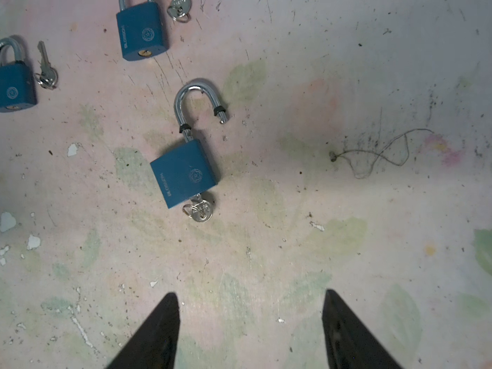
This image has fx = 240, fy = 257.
**which direction does the silver key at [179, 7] need to go to line up with the gripper, right or left as seen in the picture?**
Right

**Horizontally speaking, does the blue padlock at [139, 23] need to move left or right to be in the middle of the image?**
Right

**Does moving the gripper forward 400 millimetres result in the fingertips stopping short of the silver key?**
No

**After the gripper moves 400 millimetres in its pointing direction, are the fingertips beyond the point level with the blue padlock?**
Yes

